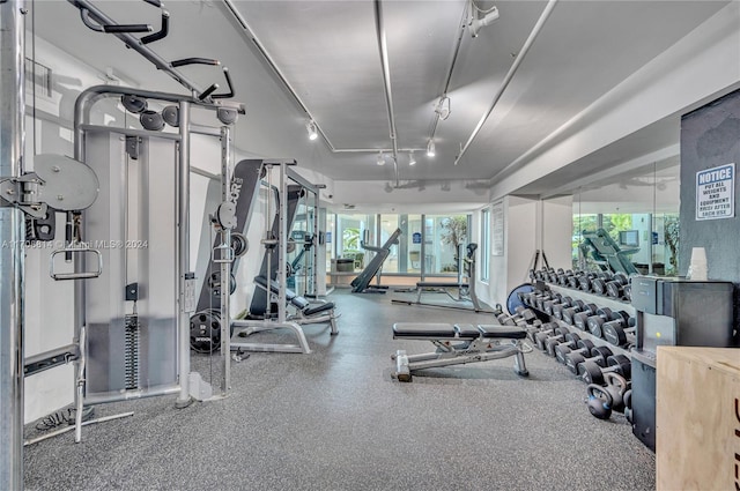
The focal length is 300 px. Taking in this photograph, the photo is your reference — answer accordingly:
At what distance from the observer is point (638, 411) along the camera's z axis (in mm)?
1957

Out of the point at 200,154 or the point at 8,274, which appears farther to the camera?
the point at 200,154

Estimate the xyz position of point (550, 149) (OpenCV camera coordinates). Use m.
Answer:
(2.31, -1.22, 3.85)

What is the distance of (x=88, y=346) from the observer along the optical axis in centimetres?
208

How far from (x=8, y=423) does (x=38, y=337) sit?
1.37m

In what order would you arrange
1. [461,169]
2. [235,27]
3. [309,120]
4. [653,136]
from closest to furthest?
[235,27], [653,136], [309,120], [461,169]

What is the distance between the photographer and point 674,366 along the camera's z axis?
1.43 m

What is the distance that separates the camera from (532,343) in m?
3.81

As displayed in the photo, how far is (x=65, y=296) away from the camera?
228 centimetres

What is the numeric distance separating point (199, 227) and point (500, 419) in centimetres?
392

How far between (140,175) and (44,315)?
1.21 metres

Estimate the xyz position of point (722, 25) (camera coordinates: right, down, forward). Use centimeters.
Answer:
(198, -123, 170)

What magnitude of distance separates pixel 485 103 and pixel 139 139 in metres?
2.90

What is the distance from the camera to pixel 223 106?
231 cm

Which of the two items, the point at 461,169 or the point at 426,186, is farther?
the point at 426,186

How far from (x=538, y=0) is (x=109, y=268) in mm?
3150

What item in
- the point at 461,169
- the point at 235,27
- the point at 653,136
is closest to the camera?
the point at 235,27

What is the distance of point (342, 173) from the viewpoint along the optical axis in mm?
6191

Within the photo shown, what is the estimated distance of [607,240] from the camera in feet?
12.5

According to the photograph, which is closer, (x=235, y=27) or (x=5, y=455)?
(x=5, y=455)

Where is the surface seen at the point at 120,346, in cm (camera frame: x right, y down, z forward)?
(-176, 71, 214)

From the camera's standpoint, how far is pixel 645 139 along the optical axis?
261 cm

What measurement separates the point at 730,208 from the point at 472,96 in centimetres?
191
